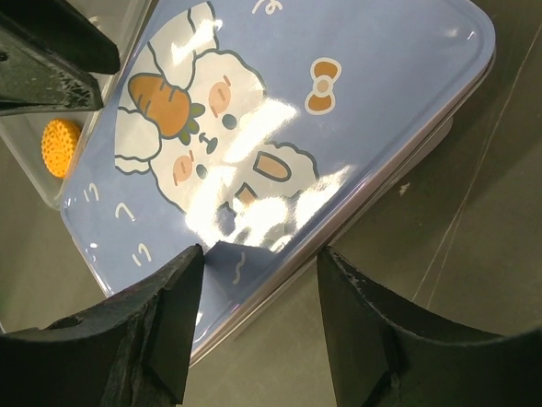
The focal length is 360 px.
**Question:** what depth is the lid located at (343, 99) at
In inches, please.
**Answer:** The lid located at (343, 99) sits about 4.6 in away.

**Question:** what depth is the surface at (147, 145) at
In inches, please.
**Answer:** The surface at (147, 145) sits about 6.5 in away.

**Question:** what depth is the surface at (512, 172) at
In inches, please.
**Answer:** The surface at (512, 172) sits about 5.5 in away.

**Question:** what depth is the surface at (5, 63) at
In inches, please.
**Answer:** The surface at (5, 63) sits about 5.4 in away.

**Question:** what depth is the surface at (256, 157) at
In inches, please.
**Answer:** The surface at (256, 157) sits about 5.4 in away.

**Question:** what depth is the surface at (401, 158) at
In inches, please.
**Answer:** The surface at (401, 158) sits about 4.5 in away.

